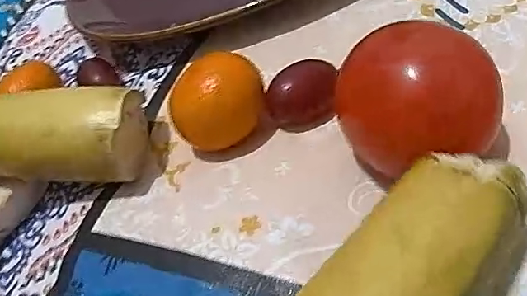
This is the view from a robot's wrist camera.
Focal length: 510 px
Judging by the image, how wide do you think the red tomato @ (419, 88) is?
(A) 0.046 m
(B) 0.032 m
(A)
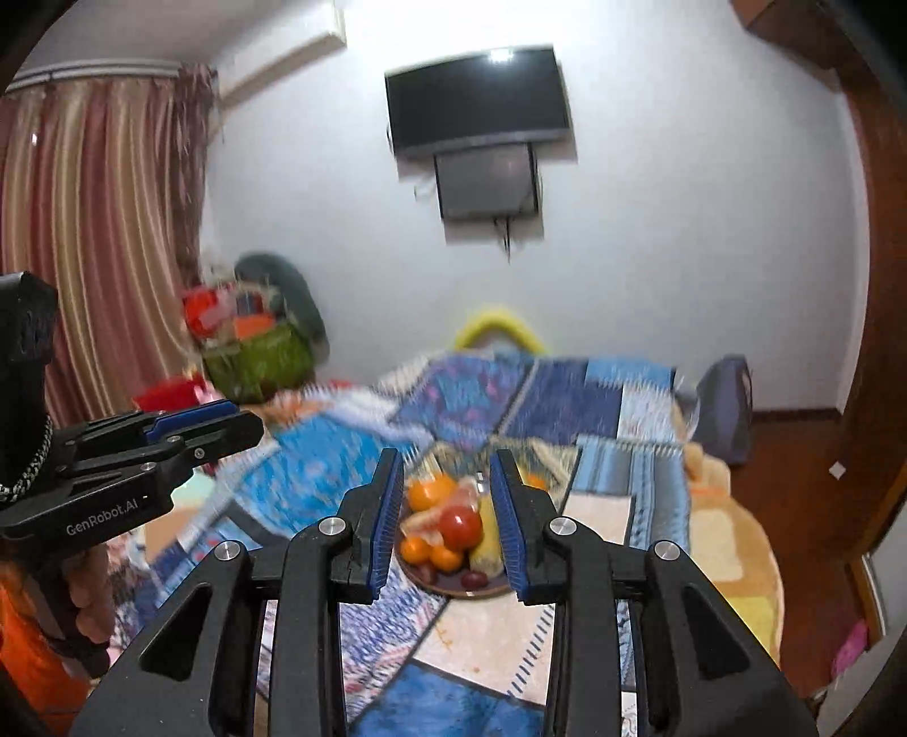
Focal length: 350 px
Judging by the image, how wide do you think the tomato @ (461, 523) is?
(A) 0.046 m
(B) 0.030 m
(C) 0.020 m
(A)
